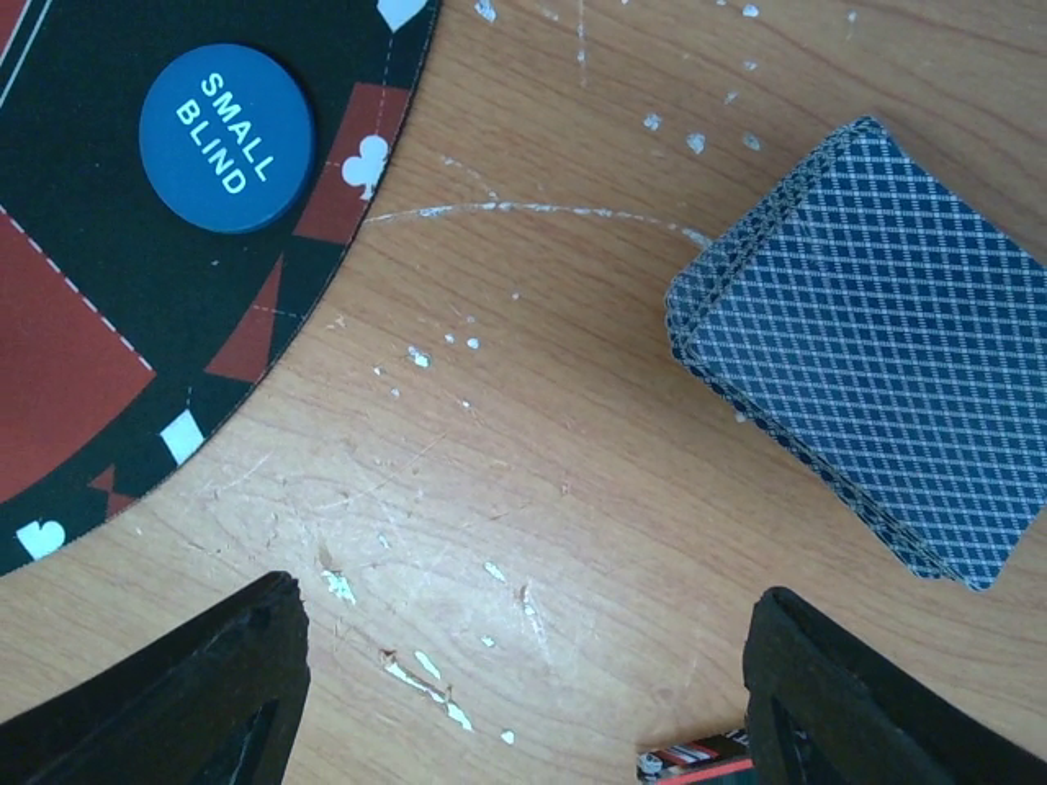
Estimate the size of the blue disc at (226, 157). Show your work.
True size ≈ 4.9 cm
Opposite edges: (226, 44), (226, 233)
Size in the image = 233 − 44 = 189 px
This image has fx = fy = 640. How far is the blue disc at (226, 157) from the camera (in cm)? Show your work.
Depth = focal length × true size ÷ size in the image = 640 × 4.9 ÷ 189 = 16.6 cm
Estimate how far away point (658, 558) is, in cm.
17.6
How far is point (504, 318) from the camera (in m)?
0.172
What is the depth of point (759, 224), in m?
0.149
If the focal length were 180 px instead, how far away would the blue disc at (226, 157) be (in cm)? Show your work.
Depth = focal length × true size ÷ size in the image = 180 × 4.9 ÷ 189 = 4.7 cm
